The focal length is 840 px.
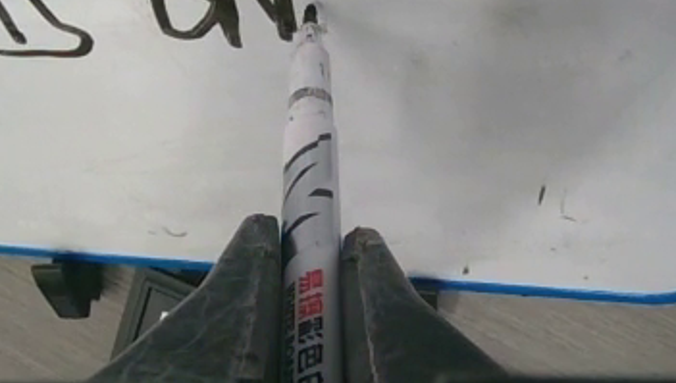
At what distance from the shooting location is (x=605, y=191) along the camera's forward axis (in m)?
0.221

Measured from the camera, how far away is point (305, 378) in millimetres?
111

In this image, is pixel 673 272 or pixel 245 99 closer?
pixel 245 99

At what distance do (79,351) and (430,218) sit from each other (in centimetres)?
19.0

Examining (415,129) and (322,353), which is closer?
(322,353)

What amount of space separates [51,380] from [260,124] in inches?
8.16

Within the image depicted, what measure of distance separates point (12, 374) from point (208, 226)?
0.155 metres

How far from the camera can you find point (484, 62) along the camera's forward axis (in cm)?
18.4

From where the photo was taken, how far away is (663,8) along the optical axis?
161 mm

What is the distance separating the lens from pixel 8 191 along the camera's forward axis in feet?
0.924

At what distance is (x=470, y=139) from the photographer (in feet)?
0.689

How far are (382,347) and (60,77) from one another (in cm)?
15.5

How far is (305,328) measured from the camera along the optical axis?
0.387 ft

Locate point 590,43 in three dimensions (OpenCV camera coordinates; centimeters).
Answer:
(5.3, -3.1, 17.3)

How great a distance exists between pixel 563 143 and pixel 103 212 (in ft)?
0.517

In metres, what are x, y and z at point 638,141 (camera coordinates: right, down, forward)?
(0.072, -0.012, 0.199)

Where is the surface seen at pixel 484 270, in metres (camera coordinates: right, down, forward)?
(0.047, 0.025, 0.271)

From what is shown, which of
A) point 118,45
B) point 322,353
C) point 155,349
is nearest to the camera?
point 155,349

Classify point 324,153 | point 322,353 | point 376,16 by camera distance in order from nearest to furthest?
point 322,353 → point 324,153 → point 376,16

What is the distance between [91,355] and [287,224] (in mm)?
254

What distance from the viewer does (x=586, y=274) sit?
0.856 feet

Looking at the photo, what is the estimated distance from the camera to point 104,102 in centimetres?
22.4

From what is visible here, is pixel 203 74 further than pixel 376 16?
Yes
